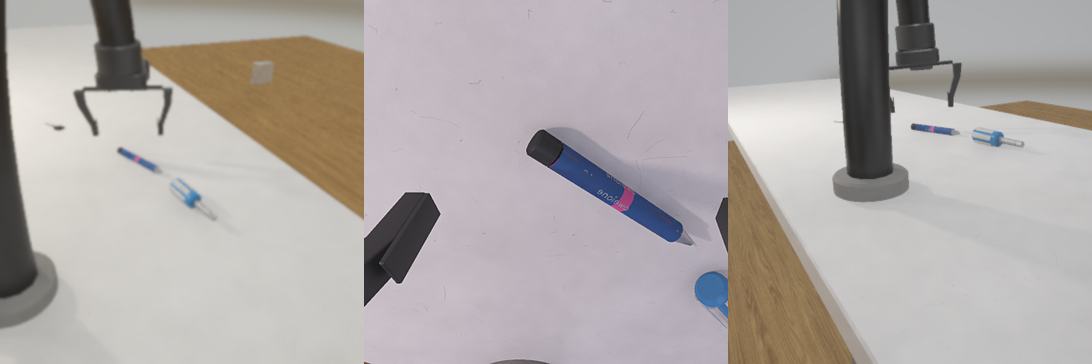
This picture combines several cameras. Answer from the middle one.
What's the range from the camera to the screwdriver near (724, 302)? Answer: approx. 6.7 inches
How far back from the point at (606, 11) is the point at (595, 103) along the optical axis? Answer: approx. 0.9 inches
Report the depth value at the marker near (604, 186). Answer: approx. 5.2 inches
